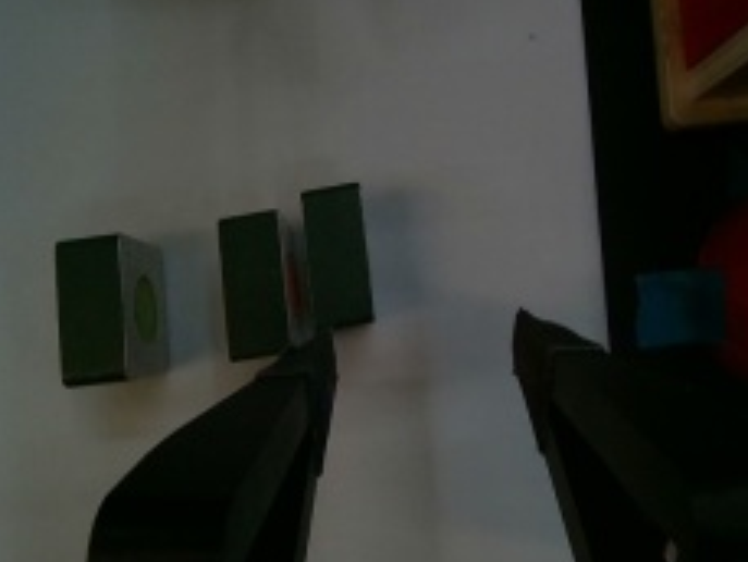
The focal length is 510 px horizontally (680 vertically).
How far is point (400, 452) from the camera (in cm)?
21.2
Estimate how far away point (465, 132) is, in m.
0.22
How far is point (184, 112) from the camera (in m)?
0.21
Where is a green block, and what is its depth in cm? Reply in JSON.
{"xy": [334, 220], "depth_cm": 18.1}
